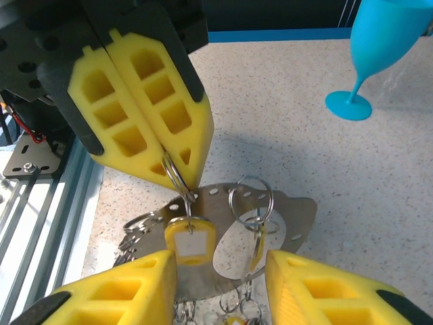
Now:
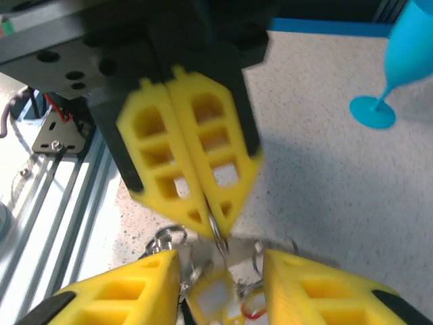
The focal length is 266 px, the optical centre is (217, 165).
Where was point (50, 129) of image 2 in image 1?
[22, 153]
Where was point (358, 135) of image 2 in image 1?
[337, 127]
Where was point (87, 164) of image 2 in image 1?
[63, 183]
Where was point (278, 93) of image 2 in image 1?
[254, 96]
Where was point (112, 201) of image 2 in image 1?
[91, 218]
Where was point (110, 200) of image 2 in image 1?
[89, 218]
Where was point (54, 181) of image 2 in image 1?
[28, 204]
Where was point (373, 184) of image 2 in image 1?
[359, 172]
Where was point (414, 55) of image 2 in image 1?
[376, 41]
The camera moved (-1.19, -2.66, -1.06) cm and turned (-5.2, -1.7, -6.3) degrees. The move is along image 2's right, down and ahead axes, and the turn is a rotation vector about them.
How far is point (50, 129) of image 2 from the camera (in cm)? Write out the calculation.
Same point in image 1: (22, 153)
Lens distortion: small
Without the rotation = (22, 153) rotated by (5.2, 1.7, 6.3) degrees = (35, 108)
Shift in y = 108 - 129 = -21 px
Pixels from centre = 108 - 165 = -57 px
Depth = (focal length * move down - pixels from centre * move ahead) / shift = (266 * (-2.66) - (-57) * (-1.06)) / (-21) = (-707.56 - 60.42) / (-21) = -767.98 / (-21) = 36.6 cm
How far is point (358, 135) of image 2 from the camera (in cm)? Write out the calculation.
Same point in image 1: (337, 127)
Lens distortion: small
Without the rotation = (337, 127) rotated by (5.2, 1.7, 6.3) degrees = (353, 116)
Shift in y = 116 - 135 = -19 px
Pixels from centre = 116 - 165 = -49 px
Depth = (focal length * move down - pixels from centre * move ahead) / shift = (266 * (-2.66) - (-49) * (-1.06)) / (-19) = (-707.56 - 51.94) / (-19) = -759.5 / (-19) = 40.0 cm
